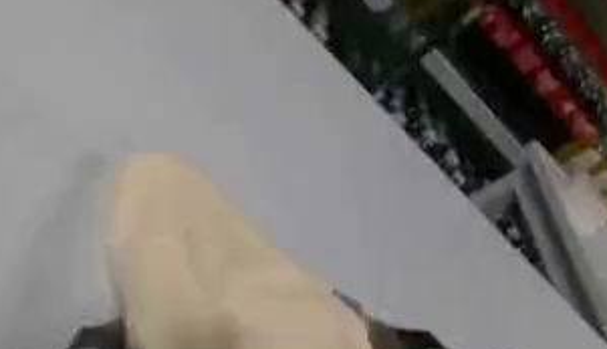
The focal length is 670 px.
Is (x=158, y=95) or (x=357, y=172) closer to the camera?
(x=158, y=95)

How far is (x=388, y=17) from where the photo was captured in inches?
51.92

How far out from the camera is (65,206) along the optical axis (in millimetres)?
227

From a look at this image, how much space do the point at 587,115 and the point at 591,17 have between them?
0.309 meters

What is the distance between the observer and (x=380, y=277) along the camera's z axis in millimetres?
412

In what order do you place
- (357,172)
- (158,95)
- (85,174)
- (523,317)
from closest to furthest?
(85,174) → (158,95) → (357,172) → (523,317)

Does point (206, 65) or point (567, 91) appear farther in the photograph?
point (567, 91)

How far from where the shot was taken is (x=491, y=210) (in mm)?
1343

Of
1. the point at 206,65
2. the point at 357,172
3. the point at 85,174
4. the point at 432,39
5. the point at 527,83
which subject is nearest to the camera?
the point at 85,174

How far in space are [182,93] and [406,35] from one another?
39.29 inches

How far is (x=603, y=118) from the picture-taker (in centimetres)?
151.2

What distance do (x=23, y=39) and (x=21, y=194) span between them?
8.0 cm

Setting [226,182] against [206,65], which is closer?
[226,182]

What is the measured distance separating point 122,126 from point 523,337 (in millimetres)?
415

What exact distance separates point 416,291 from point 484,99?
106.9 cm

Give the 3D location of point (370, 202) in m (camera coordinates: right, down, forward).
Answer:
(0.044, 0.019, 0.468)

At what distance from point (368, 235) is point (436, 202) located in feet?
0.552

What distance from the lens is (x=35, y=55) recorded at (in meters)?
0.260

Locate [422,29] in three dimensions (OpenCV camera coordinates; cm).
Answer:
(21.3, -26.7, 126.4)

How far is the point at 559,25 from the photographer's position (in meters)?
1.403

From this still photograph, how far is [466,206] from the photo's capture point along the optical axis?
0.657m

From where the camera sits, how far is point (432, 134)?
1.525 metres

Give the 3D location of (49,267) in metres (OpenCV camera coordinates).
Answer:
(-0.082, 0.030, 0.207)
